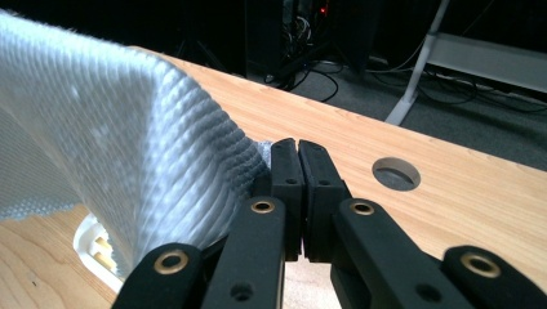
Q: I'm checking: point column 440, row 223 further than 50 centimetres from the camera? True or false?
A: false
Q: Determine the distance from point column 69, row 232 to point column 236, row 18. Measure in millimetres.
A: 1367 millimetres
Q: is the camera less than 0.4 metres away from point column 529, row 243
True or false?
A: true
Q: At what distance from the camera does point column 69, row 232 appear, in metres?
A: 0.25 metres
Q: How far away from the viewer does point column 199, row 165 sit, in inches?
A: 3 inches
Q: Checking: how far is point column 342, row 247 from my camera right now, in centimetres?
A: 7 centimetres
